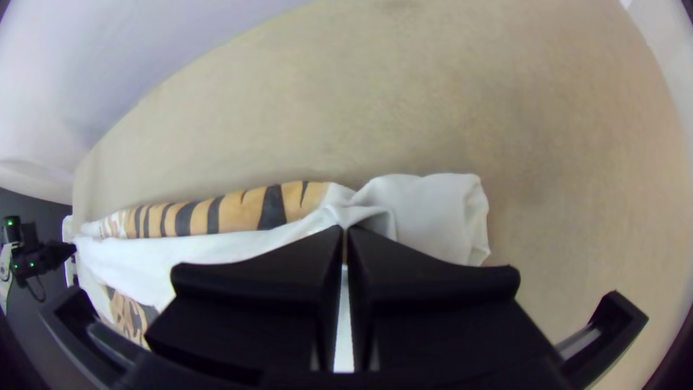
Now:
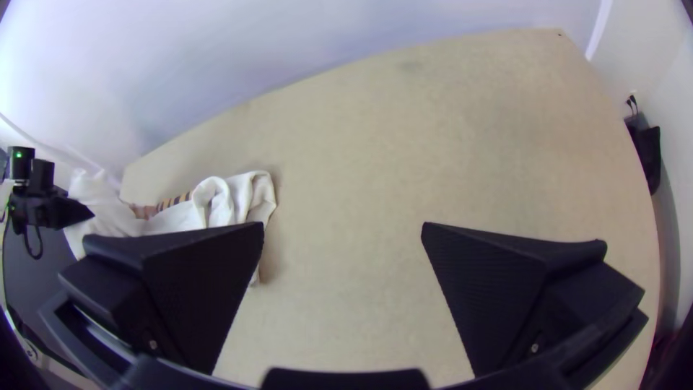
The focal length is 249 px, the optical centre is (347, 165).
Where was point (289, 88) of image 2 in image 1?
[208, 57]
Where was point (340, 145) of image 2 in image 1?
[272, 160]
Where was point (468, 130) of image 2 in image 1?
[516, 136]
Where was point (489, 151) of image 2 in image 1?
[549, 180]
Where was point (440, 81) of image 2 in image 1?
[458, 35]
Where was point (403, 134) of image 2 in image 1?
[390, 141]
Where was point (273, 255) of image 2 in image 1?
hidden
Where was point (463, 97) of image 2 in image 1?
[501, 67]
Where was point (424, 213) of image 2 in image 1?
hidden
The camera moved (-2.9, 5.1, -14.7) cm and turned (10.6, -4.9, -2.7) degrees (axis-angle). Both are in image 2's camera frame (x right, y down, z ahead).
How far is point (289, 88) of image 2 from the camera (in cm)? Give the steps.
In image 1: (208, 57)
Lens distortion: too large to triangulate
Estimated depth ≈ 39.6 cm
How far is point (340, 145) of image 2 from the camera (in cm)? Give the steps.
In image 1: (272, 160)
Lens distortion: small
Corrected for the turn = (272, 160) rotated by (-10.6, 4.9, 2.7) degrees = (293, 203)
Parallax in y = 203 - 145 = 58 px
Pixels from centre = 203 - 165 = 38 px
Depth = (focal length * move down - pixels from centre * move ahead) / parallax = (249 * 5.1 - 38 * (-14.7)) / 58 = (1269.9 - (-558.6)) / 58 = 1828.5 / 58 = 31.5 cm
